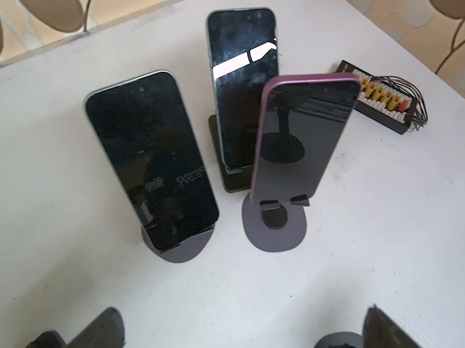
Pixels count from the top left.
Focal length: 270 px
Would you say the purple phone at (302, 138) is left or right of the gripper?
right
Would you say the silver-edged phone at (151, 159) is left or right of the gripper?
left
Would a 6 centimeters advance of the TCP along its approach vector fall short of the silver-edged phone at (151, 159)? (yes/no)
yes
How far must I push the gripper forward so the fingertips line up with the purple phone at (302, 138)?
14.5 centimeters
